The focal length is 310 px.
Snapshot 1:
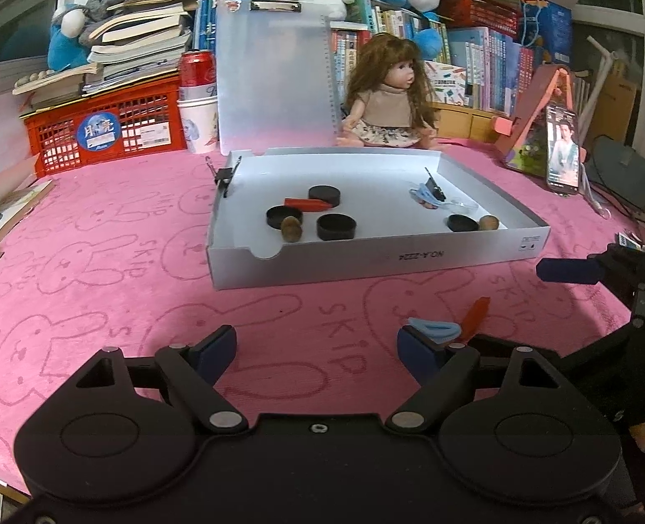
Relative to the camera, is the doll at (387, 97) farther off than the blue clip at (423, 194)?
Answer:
yes
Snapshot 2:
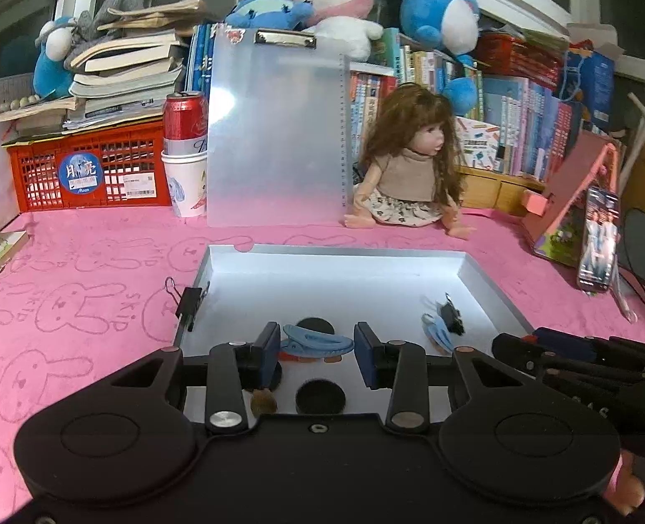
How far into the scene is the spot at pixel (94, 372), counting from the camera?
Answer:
around 186 millimetres
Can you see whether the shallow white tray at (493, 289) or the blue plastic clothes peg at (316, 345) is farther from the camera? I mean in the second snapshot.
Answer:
the shallow white tray
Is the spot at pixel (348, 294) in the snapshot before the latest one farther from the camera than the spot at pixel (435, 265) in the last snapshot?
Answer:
no
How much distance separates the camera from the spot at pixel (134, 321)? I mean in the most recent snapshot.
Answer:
around 243 millimetres
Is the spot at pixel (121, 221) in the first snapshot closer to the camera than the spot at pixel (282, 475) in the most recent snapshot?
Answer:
no
